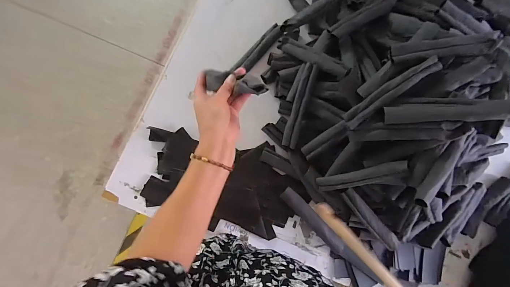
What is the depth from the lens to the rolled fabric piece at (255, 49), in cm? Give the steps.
Edge pixels: (277, 23), (230, 71)
Physical size parallel to the image plane: about 16.5 cm
Apparent size = sqrt((277 - 230)^2 + (71 - 23)^2) = 67 px
Focal length: about 270 px
Distance from the camera = focal length * physical size / apparent size = 270 * 16.5 / 67 = 66.5 cm
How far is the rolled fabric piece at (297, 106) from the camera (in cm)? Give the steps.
Edge pixels: (313, 64), (286, 149)
Physical size parallel to the image plane: about 20.0 cm
Apparent size = sqrt((313 - 286)^2 + (149 - 64)^2) = 89 px
Distance from the camera = focal length * physical size / apparent size = 270 * 20.0 / 89 = 60.7 cm
